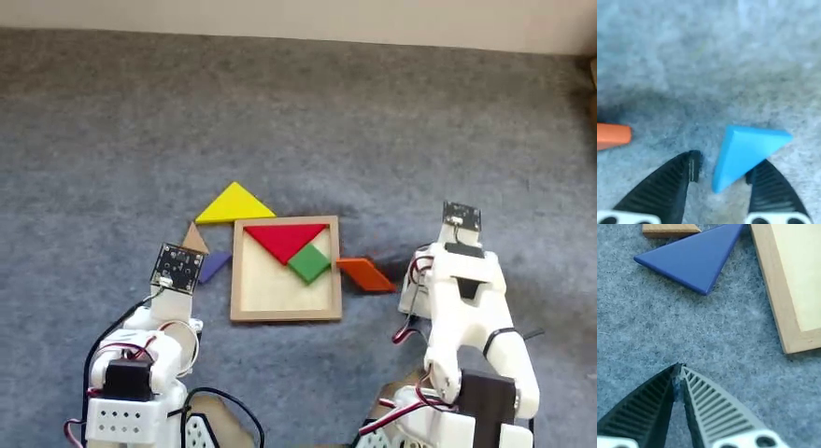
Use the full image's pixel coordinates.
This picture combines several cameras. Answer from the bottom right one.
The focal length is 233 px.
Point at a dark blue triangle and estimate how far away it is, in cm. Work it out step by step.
Pixel: (694, 258)
Edges: (689, 236), (709, 292)
Span in the image = √((709 − 689)² + (292 − 236)²) = 59 px
Physical span ≈ 3.3 cm
Distance = focal length × physical span ÷ span in the image = 233 × 3.3 ÷ 59 = 13.0 cm
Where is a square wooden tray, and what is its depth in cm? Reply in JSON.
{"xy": [774, 278], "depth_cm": 12.4}
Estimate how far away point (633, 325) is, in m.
0.138
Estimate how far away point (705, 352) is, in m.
0.133
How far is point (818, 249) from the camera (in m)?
0.126
